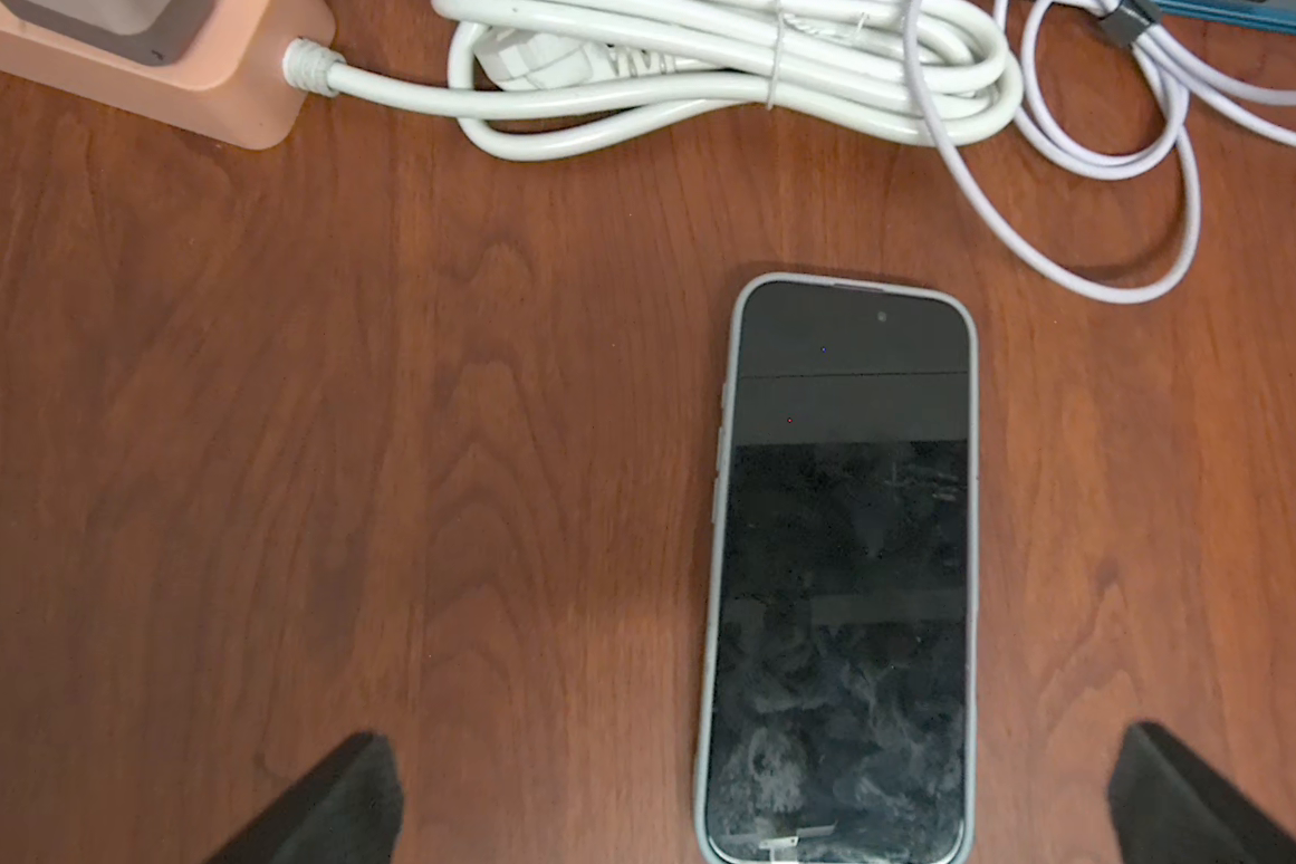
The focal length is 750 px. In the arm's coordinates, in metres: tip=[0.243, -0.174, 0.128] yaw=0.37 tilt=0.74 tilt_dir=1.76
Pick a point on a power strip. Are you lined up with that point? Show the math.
Power strip: pixel (252, 18)
Where the gripper would land if lowered straight down: (699, 642)
Offset right in the image ≈ -0.121 m
Offset up in the image ≈ 0.150 m
Image right, in the arm's axes = (cos(yaw), sin(yaw)) = (cos(0.37), sin(0.37)) = (0.932, 0.362)
Image up, in the arm's axes = (-sin(yaw), cos(yaw)) = (-0.362, 0.932)
Move = offset right * image right + offset up * image up = -0.121 * (0.932, 0.362) + 0.150 * (-0.362, 0.932) = (-0.167, 0.096) m
New position = tip + move = (0.243, -0.174) + (-0.167, 0.096) = (0.076, -0.078) m
Distance to move = sqrt((-0.167)^2 + 0.096^2) = 0.193 m
Lined up (within 0.02 m)? 0.193 >= 0.02, so no
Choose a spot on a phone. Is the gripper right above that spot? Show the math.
Phone: pixel (840, 589)
Where the gripper would land if lowered straight down: (699, 642)
Offset right in the image ≈ 0.038 m
Offset up in the image ≈ 0.012 m
Image right, in the arm's axes = (cos(yaw), sin(yaw)) = (cos(0.37), sin(0.37)) = (0.932, 0.362)
Image up, in the arm's axes = (-sin(yaw), cos(yaw)) = (-0.362, 0.932)
Move = offset right * image right + offset up * image up = 0.038 * (0.932, 0.362) + 0.012 * (-0.362, 0.932) = (0.031, 0.025) m
New position = tip + move = (0.243, -0.174) + (0.031, 0.025) = (0.274, -0.149) m
Distance to move = sqrt(0.031^2 + 0.025^2) = 0.040 m
Lined up (within 0.02 m)? 0.040 >= 0.02, so no
